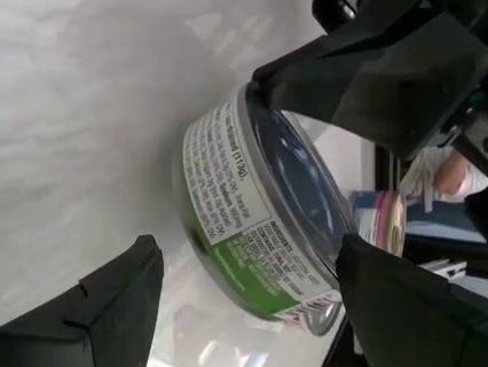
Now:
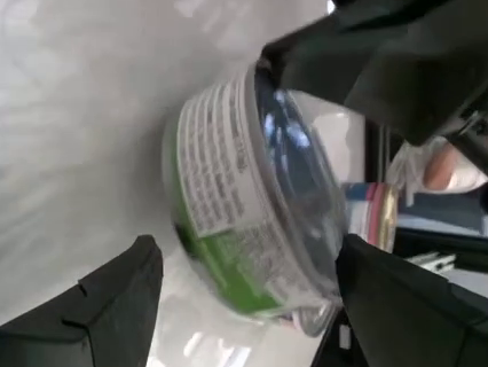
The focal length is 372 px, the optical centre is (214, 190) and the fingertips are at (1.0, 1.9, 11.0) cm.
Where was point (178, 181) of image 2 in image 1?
[187, 194]
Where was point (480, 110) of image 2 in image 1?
[458, 124]
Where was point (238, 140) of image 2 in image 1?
[237, 152]
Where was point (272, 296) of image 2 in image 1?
[285, 293]
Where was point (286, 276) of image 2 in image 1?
[297, 271]
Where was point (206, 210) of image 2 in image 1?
[216, 218]
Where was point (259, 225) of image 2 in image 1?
[264, 225]
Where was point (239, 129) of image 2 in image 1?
[237, 142]
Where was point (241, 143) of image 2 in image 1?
[240, 155]
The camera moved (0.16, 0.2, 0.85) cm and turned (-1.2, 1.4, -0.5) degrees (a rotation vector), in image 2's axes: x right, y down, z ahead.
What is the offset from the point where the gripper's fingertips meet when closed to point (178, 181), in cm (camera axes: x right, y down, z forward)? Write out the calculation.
Match in image 1: (187, 194)
Lens distortion: small
With the camera's turn undone = (187, 194) rotated by (1.2, -1.4, 0.5) degrees = (178, 186)
Parallax in y = 186 - 181 = 5 px, too small to triangulate
Depth: about 11.5 cm
Right of the camera = (x - centre x) * depth / focal length = (178 - 214) * 11.5 / 372 = -1.1 cm
Down from the camera = (y - centre y) * depth / focal length = (181 - 190) * 11.5 / 372 = -0.3 cm
Offset = (right, down, depth) - fingertips = (-1.1, -0.3, 11.5) - (1.0, 1.9, 11.0) = (-2.1, -2.2, 0.5) cm
Between the fingers? no
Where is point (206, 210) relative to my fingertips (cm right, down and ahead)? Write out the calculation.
Match in image 1: (216, 218)
Lens distortion: small
With the camera's turn undone = (216, 218) rotated by (1.2, -1.4, 0.5) degrees = (207, 210)
Parallax in x = 207 - 206 = 1 px, too small to triangulate
Depth: about 11.0 cm
Right of the camera = (x - centre x) * depth / focal length = (206 - 214) * 11.0 / 372 = -0.2 cm
Down from the camera = (y - centre y) * depth / focal length = (210 - 190) * 11.0 / 372 = 0.6 cm
Offset = (right, down, depth) - fingertips = (-0.2, 0.6, 11.0) - (1.0, 1.9, 11.0) = (-1.2, -1.3, 0.0) cm
Between the fingers? maybe
